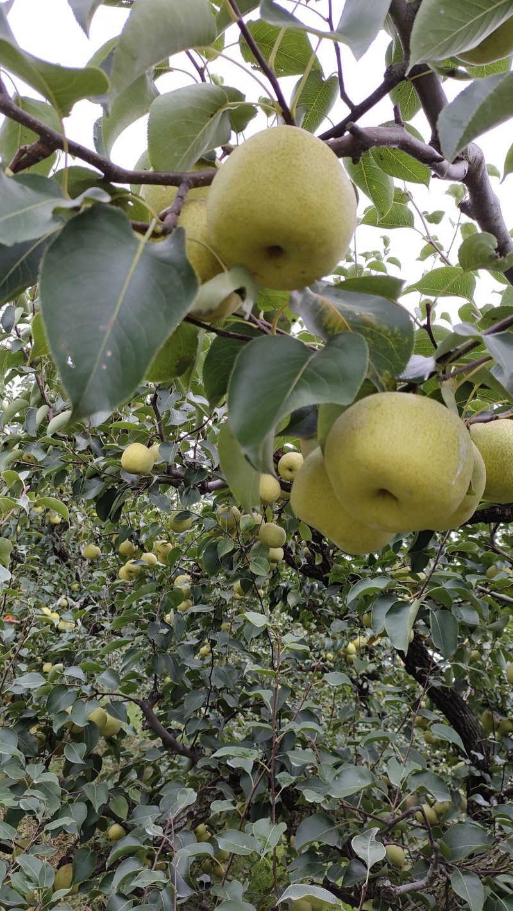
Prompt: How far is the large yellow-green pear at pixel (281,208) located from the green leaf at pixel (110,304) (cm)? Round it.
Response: 11

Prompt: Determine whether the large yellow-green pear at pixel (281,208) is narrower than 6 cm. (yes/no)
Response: no

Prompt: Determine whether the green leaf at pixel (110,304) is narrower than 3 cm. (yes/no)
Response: no

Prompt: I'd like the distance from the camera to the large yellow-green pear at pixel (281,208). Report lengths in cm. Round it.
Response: 41

